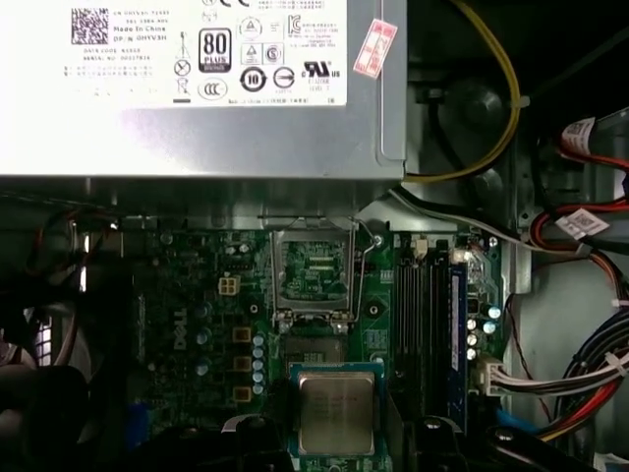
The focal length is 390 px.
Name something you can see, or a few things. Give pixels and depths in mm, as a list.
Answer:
- socket (315, 268): 245 mm
- power supply (198, 127): 104 mm

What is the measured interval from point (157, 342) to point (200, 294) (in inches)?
1.61

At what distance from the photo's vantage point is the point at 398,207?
9.93 inches

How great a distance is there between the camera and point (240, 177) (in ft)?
0.344

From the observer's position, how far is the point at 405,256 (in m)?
0.241

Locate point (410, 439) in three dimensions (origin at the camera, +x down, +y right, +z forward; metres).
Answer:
(0.054, 0.026, 0.105)

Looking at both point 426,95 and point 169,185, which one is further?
point 426,95

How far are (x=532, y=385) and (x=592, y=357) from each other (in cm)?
3.3

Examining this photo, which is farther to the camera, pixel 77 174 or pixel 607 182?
pixel 607 182

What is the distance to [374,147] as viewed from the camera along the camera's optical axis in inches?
4.06

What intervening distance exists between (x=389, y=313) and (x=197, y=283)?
12.2 centimetres

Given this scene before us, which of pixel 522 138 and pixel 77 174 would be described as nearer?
pixel 77 174

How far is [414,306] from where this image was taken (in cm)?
24.1

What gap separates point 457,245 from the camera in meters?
0.241

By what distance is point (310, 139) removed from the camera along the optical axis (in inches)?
4.07

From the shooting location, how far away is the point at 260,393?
241mm

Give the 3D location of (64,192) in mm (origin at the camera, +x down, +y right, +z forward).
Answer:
(-17, -88, 137)

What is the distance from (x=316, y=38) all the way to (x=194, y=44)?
0.033 meters
